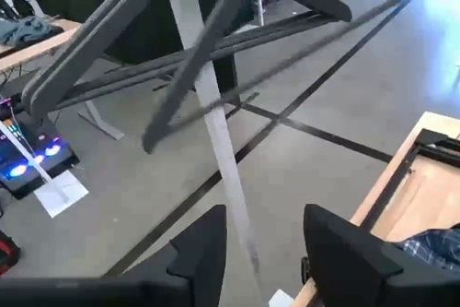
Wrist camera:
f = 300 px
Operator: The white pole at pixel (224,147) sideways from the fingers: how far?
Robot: Close to 0.042 m to the left.
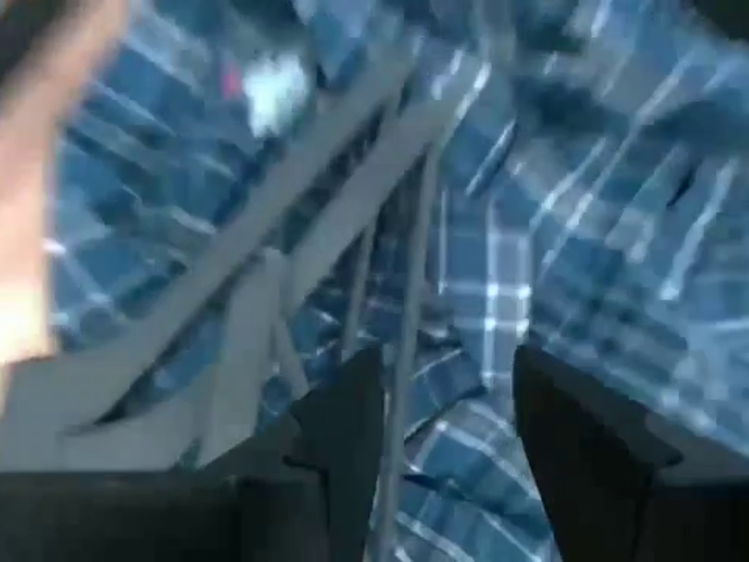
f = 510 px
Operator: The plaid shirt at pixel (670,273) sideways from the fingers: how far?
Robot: Close to 0.142 m to the right.
